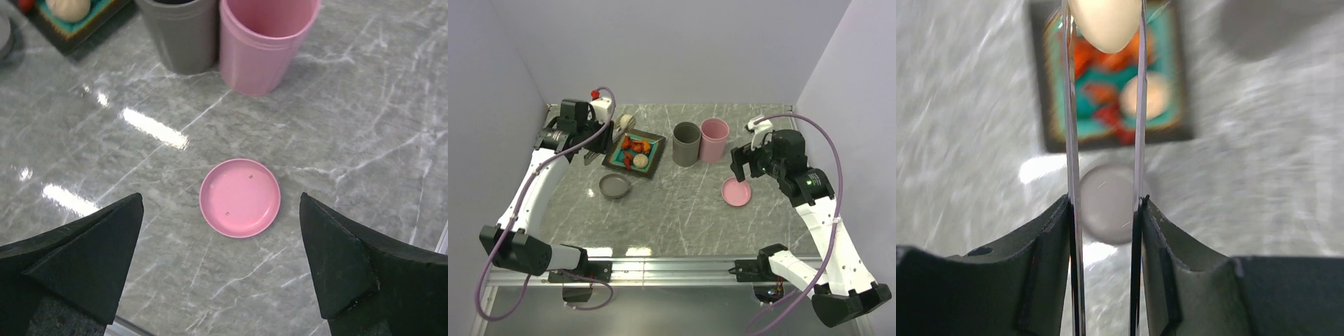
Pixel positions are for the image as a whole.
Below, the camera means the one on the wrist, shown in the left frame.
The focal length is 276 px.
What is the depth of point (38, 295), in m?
0.070
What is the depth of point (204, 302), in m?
0.393
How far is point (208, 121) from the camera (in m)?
0.423
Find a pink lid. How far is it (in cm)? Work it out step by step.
Position in the image: (240, 209)
Edges: (199, 198), (280, 198)
Span in pixels = 280 − 199 = 81 px
True span ≈ 11.2 cm
Distance = focal length × true span / span in pixels = 276 × 11.2 / 81 = 38.2 cm
